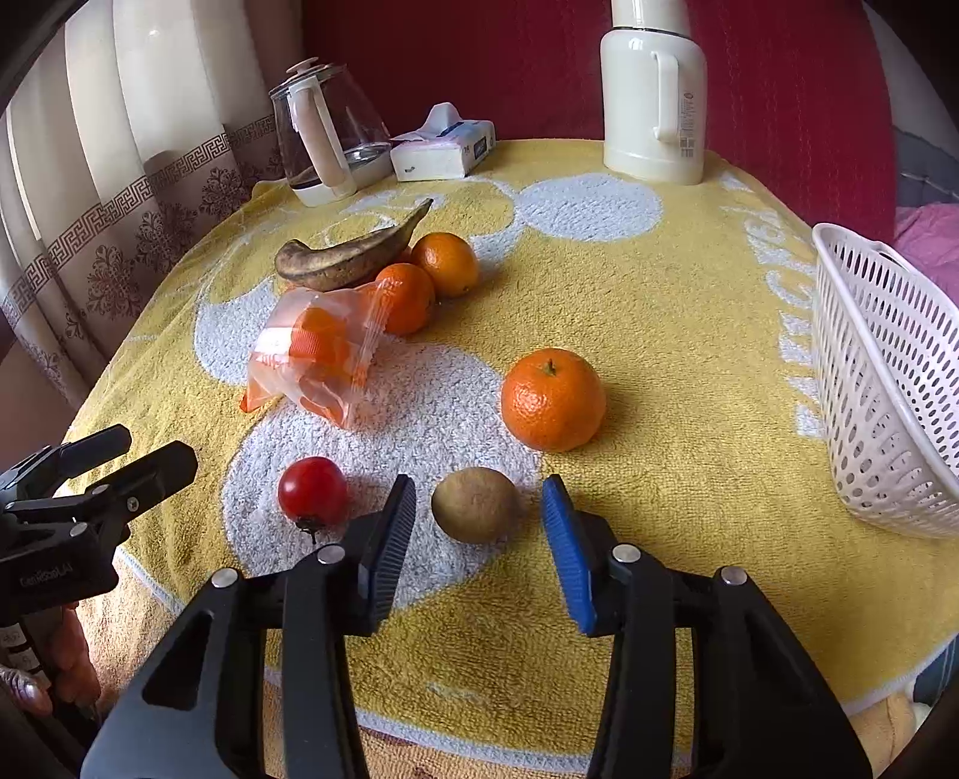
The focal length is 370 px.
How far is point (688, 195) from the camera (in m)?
0.280
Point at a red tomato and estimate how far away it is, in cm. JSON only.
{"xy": [313, 493], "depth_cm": 12.3}
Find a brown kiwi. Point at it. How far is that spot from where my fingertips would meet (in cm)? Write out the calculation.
Where the fingertips would meet: pixel (477, 494), depth ≈ 12.9 cm
Brown kiwi: pixel (477, 505), depth ≈ 11.2 cm
Ahead = object depth − fingertip depth = 11.2 − 12.9 = -1.7 cm
Right of the fingertips ≈ 0.0 cm
Down from the fingertips ≈ -0.1 cm
Total distance = √(ahead² + right² + down²) = √((-1.7)² + 0.0² + (-0.1)²) = 1.7 cm
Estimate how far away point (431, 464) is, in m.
0.149
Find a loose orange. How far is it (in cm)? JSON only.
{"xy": [553, 399], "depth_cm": 12.4}
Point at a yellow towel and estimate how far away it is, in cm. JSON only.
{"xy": [660, 336], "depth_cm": 17.4}
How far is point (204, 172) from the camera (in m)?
0.531
